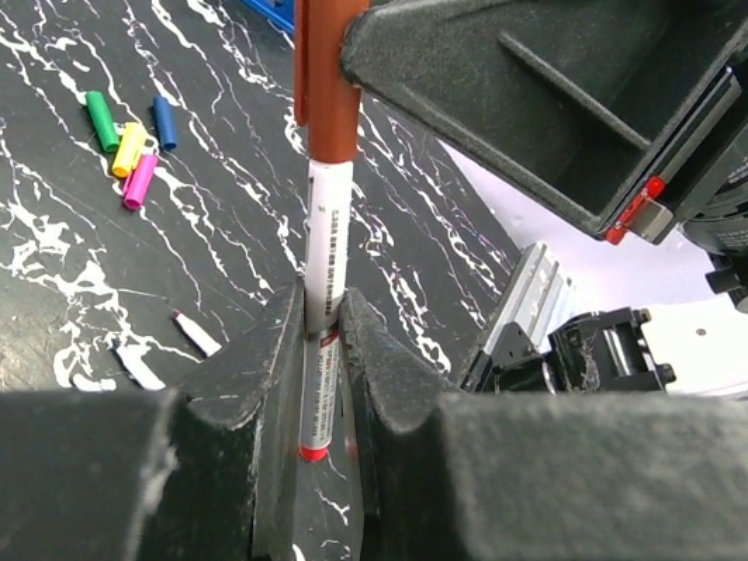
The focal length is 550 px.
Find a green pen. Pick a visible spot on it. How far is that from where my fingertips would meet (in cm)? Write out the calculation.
Where the fingertips would meet: at (320, 301), depth ≈ 14.9 cm
Green pen: at (101, 118), depth ≈ 36.4 cm
Ahead = object depth − fingertip depth = 36.4 − 14.9 = 21.5 cm
Right of the fingertips ≈ -14.8 cm
Down from the fingertips ≈ -9.4 cm
Distance = √(ahead² + right² + down²) = √(21.5² + (-14.8)² + (-9.4)²) = 27.7 cm
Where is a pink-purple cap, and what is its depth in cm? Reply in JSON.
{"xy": [138, 179], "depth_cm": 36.1}
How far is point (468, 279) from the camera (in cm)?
59.1
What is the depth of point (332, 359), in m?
0.151
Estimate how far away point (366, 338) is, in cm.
10.8
